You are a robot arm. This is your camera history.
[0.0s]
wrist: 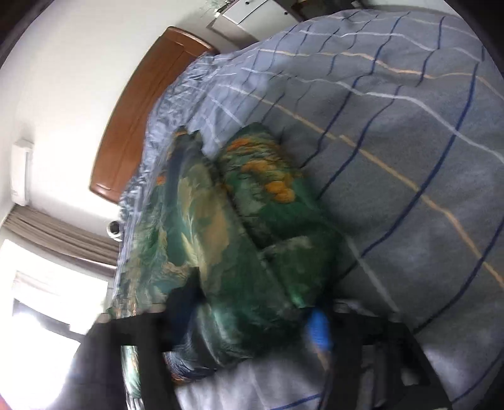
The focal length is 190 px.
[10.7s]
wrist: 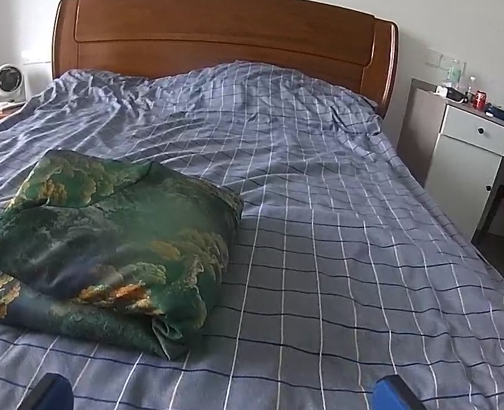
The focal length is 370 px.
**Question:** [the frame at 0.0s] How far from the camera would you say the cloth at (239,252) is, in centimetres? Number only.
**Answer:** 8.9

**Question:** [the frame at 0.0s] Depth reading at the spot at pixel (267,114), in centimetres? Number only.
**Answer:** 19.9

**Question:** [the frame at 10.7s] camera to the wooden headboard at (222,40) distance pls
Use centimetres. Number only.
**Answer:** 173.0

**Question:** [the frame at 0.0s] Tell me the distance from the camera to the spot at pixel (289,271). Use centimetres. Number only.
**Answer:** 7.9

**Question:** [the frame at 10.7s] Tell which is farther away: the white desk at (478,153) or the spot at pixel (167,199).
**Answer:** white desk at (478,153)

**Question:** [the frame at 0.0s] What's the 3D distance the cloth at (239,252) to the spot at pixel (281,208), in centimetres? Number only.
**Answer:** 3.2

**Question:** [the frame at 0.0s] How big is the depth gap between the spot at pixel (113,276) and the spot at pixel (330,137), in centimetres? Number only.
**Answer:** 182.6

